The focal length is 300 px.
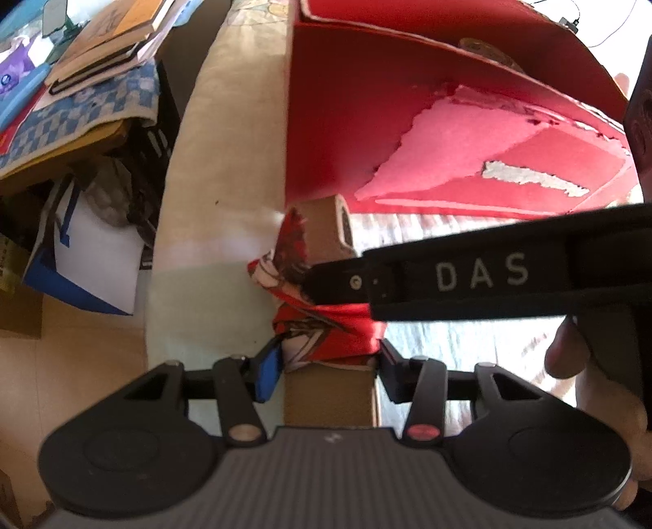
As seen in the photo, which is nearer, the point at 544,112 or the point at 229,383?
the point at 229,383

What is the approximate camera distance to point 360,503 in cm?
4.0

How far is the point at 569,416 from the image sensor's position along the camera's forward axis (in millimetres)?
54

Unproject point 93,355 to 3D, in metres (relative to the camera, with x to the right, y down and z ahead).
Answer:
(-0.849, 0.299, 0.777)

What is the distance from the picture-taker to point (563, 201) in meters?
0.19

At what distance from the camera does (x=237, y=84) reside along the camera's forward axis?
0.23 metres

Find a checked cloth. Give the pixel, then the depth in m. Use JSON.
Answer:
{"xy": [102, 101], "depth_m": 0.220}

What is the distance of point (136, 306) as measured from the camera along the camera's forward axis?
2.811ft

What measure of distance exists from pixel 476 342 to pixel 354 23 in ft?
0.63

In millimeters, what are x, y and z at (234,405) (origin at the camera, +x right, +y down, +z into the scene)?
(-26, 34, 68)

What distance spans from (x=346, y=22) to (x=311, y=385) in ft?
0.47

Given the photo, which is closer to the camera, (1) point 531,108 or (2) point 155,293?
(1) point 531,108

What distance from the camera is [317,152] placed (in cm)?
13.5

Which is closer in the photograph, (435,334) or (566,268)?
(566,268)

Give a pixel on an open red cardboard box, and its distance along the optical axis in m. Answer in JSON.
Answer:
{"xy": [407, 134], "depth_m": 0.125}

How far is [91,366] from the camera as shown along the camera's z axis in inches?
30.09

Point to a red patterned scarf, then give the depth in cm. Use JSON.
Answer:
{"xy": [326, 325], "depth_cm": 13.2}

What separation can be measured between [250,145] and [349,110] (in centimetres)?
12.3

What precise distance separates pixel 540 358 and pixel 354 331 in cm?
16.8

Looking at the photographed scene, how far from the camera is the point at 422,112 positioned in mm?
111
